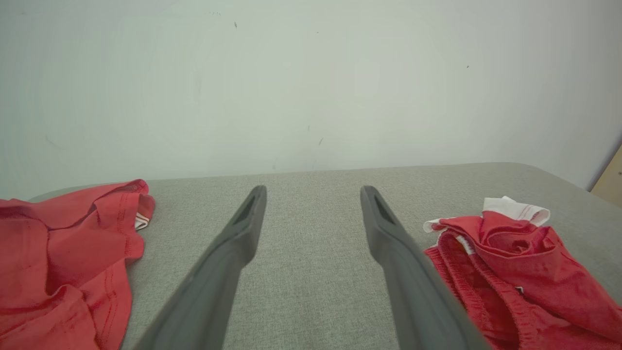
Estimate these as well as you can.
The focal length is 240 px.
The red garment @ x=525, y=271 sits 17.1 cm from the camera.
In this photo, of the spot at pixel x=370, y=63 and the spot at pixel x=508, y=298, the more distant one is the spot at pixel x=370, y=63.
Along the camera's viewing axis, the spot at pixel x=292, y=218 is 29.8 cm out.
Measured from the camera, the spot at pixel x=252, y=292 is 20.8 cm away.
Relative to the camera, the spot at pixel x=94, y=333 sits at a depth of 16.7 cm.
